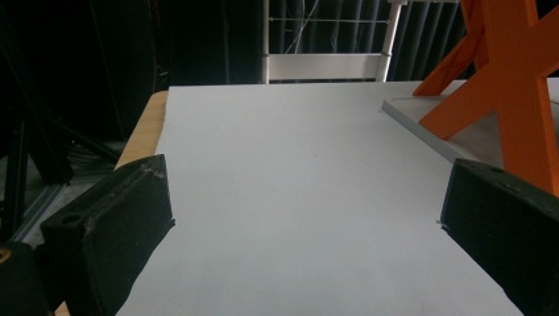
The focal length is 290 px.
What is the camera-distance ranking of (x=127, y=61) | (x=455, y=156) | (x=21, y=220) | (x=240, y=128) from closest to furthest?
1. (x=455, y=156)
2. (x=240, y=128)
3. (x=21, y=220)
4. (x=127, y=61)

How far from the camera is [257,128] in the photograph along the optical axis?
298 millimetres

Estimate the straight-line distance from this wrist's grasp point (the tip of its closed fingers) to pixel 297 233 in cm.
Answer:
7.4

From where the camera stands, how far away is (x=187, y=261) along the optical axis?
0.157 m

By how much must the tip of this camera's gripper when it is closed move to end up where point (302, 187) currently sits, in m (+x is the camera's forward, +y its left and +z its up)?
(0.102, -0.008, -0.015)

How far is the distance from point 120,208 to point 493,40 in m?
0.253

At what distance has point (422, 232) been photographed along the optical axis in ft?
0.590

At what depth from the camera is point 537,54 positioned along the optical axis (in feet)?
0.579

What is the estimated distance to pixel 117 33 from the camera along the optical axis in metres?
0.930

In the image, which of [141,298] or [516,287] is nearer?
[516,287]

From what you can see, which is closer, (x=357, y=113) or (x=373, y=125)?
(x=373, y=125)

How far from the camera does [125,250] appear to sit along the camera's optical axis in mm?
68

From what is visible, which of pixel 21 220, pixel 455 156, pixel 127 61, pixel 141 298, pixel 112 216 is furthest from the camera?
pixel 127 61

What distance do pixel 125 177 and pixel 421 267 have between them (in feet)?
0.507

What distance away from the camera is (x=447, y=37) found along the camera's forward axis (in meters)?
1.266

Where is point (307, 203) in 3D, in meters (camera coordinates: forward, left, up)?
(0.200, -0.020, -0.032)

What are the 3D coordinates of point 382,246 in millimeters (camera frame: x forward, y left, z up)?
(169, -61, -53)

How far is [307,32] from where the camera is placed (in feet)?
4.334

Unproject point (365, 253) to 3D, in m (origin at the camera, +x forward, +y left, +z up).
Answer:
(0.165, -0.050, -0.055)

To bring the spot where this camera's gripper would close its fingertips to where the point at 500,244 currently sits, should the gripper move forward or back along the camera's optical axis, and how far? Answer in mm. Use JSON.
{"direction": "back", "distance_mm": 39}

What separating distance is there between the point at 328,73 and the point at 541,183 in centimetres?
107.2

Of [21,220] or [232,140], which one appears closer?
[232,140]

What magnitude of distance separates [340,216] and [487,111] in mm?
141

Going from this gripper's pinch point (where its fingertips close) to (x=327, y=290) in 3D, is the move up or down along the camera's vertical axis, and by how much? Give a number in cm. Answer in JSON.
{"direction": "down", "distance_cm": 6.0}

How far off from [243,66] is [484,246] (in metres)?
1.216

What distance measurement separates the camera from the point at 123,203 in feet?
0.220

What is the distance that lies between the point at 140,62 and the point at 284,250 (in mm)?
1001
